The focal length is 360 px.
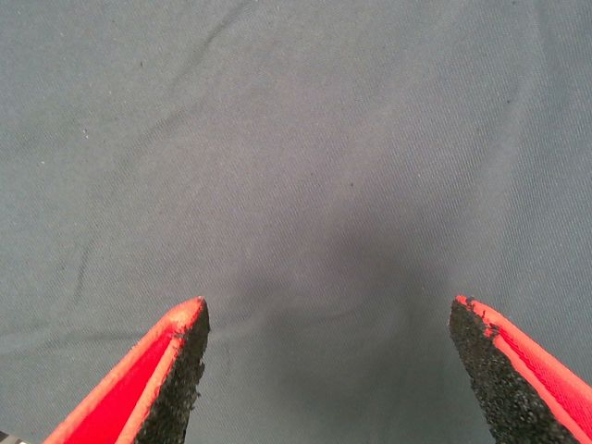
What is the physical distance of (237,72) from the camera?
0.480ft

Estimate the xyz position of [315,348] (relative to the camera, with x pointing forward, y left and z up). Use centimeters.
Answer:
(16.8, -0.8, -5.6)

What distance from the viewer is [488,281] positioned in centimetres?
16.3

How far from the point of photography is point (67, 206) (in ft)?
0.507

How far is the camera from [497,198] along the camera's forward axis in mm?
157

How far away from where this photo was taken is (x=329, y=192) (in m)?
0.155

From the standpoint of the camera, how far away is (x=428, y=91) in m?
0.149

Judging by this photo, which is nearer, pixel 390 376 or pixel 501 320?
pixel 501 320

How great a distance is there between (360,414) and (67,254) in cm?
15.6

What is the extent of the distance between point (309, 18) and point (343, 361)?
15.2cm

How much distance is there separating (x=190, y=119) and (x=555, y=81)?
6.09 inches

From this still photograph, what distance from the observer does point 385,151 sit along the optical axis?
0.153 m

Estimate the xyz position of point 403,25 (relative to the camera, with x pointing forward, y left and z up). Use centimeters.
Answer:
(14.4, -4.3, 8.3)

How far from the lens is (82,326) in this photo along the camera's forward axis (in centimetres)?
16.4

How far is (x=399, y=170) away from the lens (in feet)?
0.506

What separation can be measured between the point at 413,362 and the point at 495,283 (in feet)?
0.174

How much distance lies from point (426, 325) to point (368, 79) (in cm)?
11.3

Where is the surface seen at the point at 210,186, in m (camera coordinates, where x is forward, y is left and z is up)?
(0.154, 0.038, 0.018)

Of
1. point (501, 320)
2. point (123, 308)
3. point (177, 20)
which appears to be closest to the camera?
point (501, 320)

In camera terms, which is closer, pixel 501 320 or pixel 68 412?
pixel 501 320

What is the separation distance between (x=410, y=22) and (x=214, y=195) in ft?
0.356

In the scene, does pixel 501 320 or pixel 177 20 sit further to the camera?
pixel 177 20

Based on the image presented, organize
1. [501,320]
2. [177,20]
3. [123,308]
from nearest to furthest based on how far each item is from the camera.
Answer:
[501,320] → [177,20] → [123,308]
